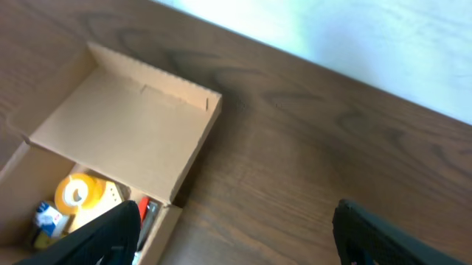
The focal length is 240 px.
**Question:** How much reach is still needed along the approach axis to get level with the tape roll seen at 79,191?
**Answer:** ~19.4 centimetres

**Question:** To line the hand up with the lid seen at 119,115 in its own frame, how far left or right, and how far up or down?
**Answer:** left: 15.0 centimetres, down: 3.8 centimetres

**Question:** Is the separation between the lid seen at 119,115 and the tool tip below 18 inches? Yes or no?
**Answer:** yes

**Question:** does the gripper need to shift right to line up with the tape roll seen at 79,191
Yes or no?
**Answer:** no

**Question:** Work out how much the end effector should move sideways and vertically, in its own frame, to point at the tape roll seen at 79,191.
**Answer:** left: 21.7 centimetres, down: 14.2 centimetres

